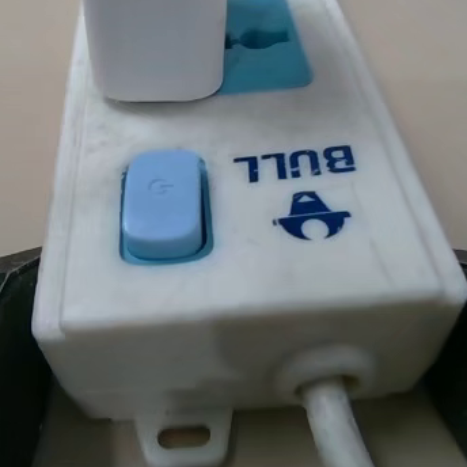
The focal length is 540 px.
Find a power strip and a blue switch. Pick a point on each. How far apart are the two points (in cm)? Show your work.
Power strip: pixel (326, 278), depth ~ 6.7 cm
Blue switch: pixel (160, 219), depth ~ 7.2 cm
Difference across the image ~ 2.2 cm
Depth difference = 7.2 - 6.7 = 0.5 cm
Distance = sqrt(difference across the image**2 + depth difference**2) = sqrt(2.2**2 + 0.5**2) = 2.3 cm
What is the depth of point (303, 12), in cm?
10.7
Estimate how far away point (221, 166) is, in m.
0.082
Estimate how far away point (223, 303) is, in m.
0.066
